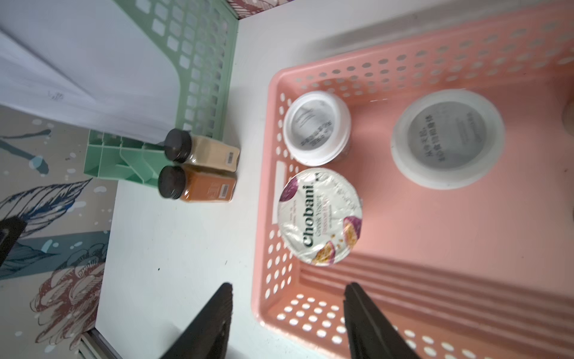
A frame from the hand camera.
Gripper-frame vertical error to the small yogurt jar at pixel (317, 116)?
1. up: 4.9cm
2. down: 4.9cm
1
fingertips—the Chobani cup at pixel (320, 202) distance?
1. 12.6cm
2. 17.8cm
1
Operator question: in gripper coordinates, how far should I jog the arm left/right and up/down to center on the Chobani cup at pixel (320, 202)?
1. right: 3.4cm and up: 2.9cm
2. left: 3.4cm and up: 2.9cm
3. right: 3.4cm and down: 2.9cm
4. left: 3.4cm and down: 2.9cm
3
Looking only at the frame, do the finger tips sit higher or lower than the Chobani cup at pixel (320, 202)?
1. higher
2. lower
2
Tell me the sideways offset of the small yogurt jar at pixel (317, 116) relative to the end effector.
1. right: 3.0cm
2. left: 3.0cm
1
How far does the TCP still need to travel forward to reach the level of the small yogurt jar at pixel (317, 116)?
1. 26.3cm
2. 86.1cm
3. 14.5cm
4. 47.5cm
3
